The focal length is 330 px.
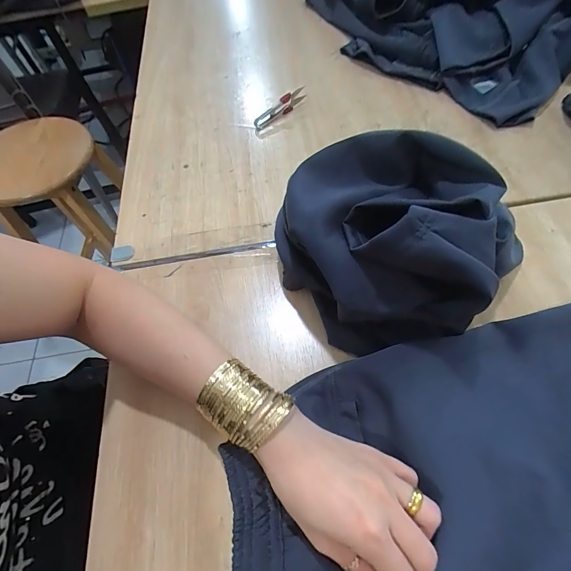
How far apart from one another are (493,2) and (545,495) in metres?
0.699

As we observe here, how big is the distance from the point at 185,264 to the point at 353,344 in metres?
0.217

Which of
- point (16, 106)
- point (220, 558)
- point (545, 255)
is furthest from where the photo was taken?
point (16, 106)

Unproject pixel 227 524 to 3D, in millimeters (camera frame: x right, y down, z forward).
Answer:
(-46, 192, 268)

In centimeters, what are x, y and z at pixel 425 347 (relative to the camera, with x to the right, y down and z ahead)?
(12.4, 5.5, 29.6)

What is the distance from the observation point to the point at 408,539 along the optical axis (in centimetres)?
21.0

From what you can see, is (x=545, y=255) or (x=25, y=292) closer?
(x=25, y=292)

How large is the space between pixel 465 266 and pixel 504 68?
18.04 inches

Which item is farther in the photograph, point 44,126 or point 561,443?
point 44,126

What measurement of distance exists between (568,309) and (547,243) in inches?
3.75

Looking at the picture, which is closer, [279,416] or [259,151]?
[279,416]

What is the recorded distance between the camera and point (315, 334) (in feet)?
1.164

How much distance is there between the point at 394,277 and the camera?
0.906 feet

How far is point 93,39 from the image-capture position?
76.43 inches

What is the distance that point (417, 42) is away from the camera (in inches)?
21.78

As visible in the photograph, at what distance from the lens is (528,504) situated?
9.62 inches

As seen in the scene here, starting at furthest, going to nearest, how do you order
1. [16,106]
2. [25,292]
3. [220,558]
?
[16,106] → [220,558] → [25,292]

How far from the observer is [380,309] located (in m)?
0.287

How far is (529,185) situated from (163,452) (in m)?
0.517

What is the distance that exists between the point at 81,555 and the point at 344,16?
903mm

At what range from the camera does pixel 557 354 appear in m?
0.303

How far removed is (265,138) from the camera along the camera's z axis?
1.677ft

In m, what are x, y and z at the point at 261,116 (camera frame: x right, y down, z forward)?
(-0.037, -0.262, 0.515)
